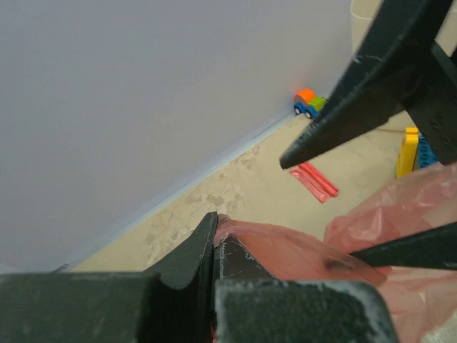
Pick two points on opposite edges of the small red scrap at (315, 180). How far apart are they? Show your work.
Actual size ≈ 4.3 cm
Opposite edges: (308, 189), (321, 174)
Size in the image = √((321 − 308)² + (189 − 174)²) = 20 px
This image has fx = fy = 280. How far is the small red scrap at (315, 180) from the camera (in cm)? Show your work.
Distance = focal length × actual size ÷ size in the image = 280 × 4.3 ÷ 20 = 60.2 cm
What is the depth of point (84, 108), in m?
0.515
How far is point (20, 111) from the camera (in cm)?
46.7
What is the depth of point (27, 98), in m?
0.462
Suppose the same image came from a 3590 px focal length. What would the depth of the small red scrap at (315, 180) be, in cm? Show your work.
Distance = focal length × actual size ÷ size in the image = 3590 × 4.3 ÷ 20 = 771.9 cm
